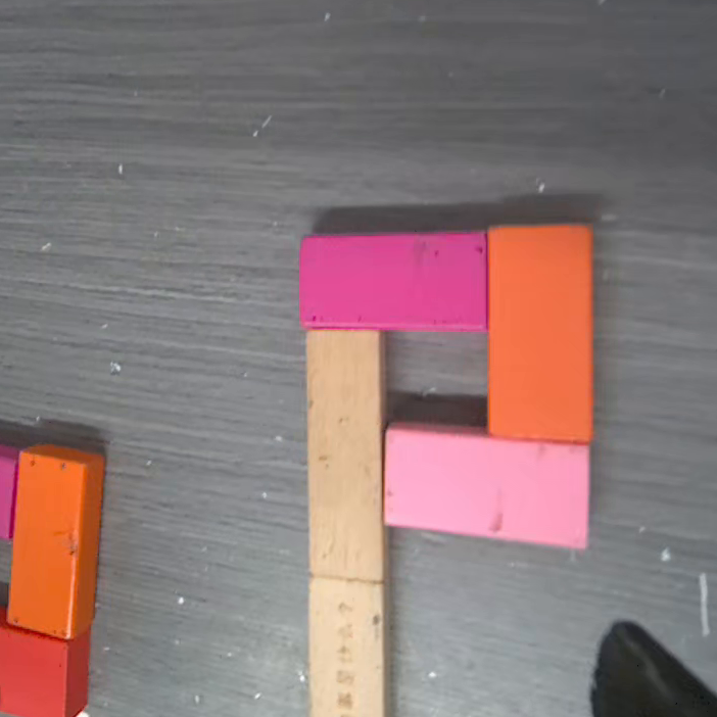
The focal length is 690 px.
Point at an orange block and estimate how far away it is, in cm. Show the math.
Pixel: (540, 260)
Endpoints: (489, 334), (592, 334)
Size in pixels = 592 - 489 = 103 px
Real size ~ 2.9 cm
Distance from the camera = focal length * real size / size in pixels = 690 * 2.9 / 103 = 19.4 cm
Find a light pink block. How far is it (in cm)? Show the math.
Pixel: (466, 481)
Endpoints: (384, 472), (587, 496)
Size in pixels = sqrt((587 - 384)**2 + (496 - 472)**2) = 204 px
Real size ~ 5.9 cm
Distance from the camera = focal length * real size / size in pixels = 690 * 5.9 / 204 = 20.0 cm
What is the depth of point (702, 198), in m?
0.205
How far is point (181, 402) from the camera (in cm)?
25.2
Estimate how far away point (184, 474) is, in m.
0.251
